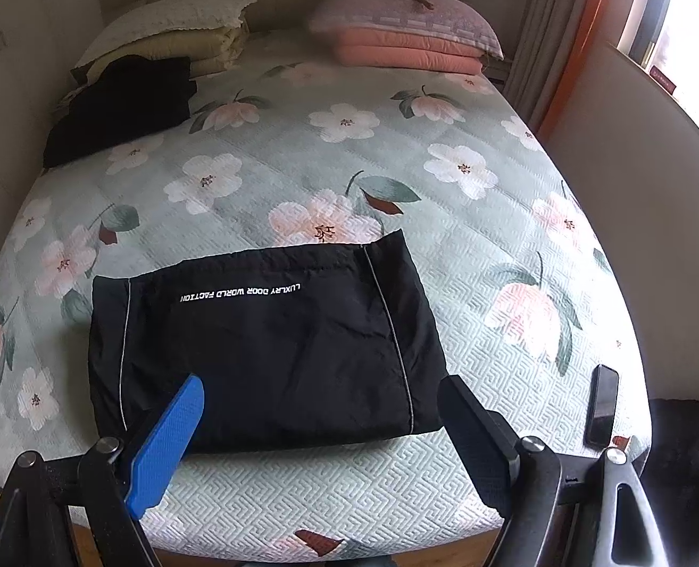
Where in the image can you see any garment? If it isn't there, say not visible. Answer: column 266, row 355
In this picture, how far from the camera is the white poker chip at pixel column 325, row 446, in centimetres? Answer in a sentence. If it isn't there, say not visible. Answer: not visible
